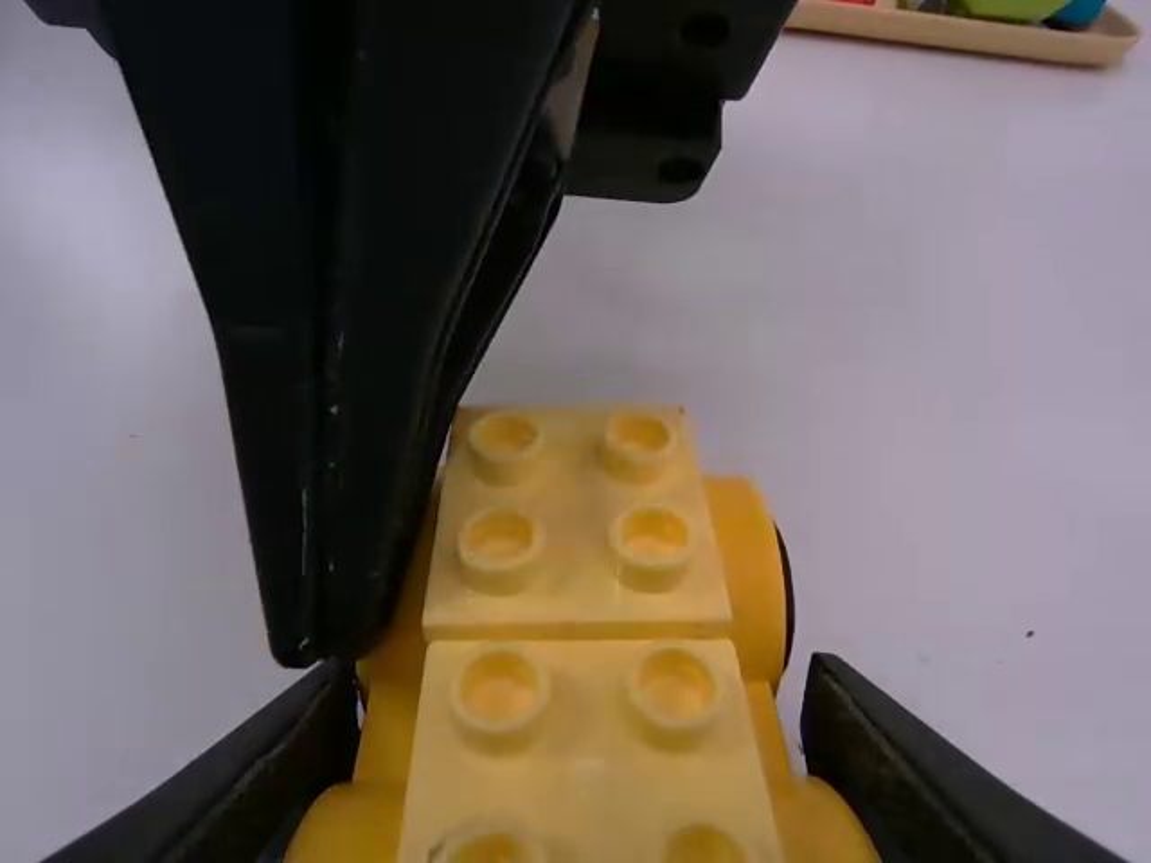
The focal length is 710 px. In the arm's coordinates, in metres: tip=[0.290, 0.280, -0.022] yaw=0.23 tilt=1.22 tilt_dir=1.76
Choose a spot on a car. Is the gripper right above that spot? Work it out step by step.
Car: pixel (587, 596)
Where the gripper would land: (582, 698)
Error right in the picture ≈ -0.003 m
Error up in the picture ≈ 0.000 m
Picture right, in the arm's axes = (cos(yaw), sin(yaw)) = (cos(0.23), sin(0.23)) = (0.974, 0.228)
Picture up, in the arm's axes = (-sin(yaw), cos(yaw)) = (-0.228, 0.974)
Move = error right × picture right + error up × picture up = -0.003 × (0.974, 0.228) + 0.000 × (-0.228, 0.974) = (-0.003, -0.001) m
Goal = tip + move = (0.290, 0.280) + (-0.003, -0.001) = (0.287, 0.279) m
Length of the move = √((-0.003)² + (-0.001)²) = 0.003 m
Lined up (within 0.02 m)? 0.003 < 0.02, so yes
